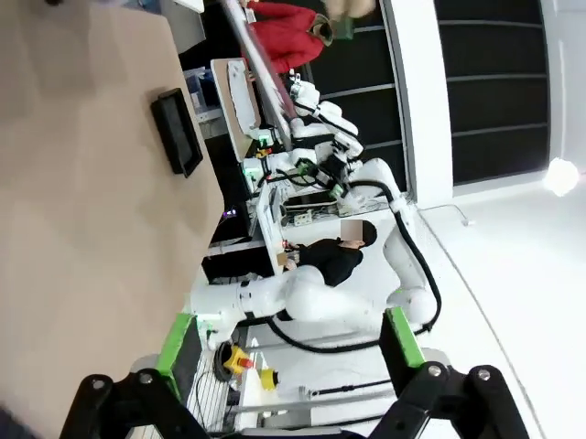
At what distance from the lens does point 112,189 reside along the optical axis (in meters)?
0.452

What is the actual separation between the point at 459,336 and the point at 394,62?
3606 millimetres

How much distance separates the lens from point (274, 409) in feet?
3.147

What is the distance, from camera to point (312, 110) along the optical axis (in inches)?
73.77

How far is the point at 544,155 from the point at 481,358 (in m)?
4.297

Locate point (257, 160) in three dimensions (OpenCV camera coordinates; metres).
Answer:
(-0.206, -0.384, 1.954)

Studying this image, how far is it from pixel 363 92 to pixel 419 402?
15.989 ft

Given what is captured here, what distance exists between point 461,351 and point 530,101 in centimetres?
423.6

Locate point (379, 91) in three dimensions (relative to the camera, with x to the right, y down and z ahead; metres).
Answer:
(1.263, -1.934, 4.424)

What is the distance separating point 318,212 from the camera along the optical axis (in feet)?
16.900

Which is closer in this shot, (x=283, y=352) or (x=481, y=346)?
(x=481, y=346)

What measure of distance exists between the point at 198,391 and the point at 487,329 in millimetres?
2916

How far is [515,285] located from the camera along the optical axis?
9.935 ft

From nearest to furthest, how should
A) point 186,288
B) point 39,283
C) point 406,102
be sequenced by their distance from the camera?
point 39,283 < point 186,288 < point 406,102

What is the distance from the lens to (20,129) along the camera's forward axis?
0.889 ft

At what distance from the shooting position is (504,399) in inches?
3.16

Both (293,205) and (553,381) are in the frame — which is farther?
(293,205)

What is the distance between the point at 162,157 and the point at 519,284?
12.277 feet

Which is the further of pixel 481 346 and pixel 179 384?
pixel 481 346

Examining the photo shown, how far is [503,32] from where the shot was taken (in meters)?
3.637

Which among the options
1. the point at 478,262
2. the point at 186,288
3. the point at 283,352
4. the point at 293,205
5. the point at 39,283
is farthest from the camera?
the point at 293,205

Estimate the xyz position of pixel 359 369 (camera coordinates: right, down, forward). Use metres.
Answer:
(0.618, 1.337, 2.812)

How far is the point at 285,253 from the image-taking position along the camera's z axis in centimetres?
234.0
